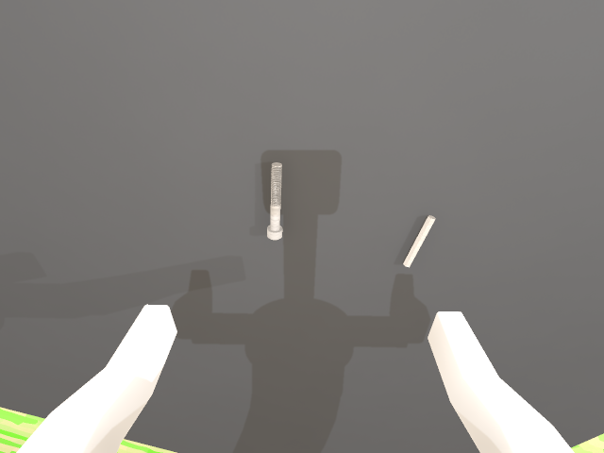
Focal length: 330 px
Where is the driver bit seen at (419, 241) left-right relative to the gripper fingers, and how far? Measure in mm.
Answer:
right 60
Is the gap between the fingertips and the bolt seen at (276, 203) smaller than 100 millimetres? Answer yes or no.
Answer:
yes
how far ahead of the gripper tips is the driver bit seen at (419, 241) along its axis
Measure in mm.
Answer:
54
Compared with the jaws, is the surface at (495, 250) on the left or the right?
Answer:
right
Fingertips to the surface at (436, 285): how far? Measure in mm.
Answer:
102
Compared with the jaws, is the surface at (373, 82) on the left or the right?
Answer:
right
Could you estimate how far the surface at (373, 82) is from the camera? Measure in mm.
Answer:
130
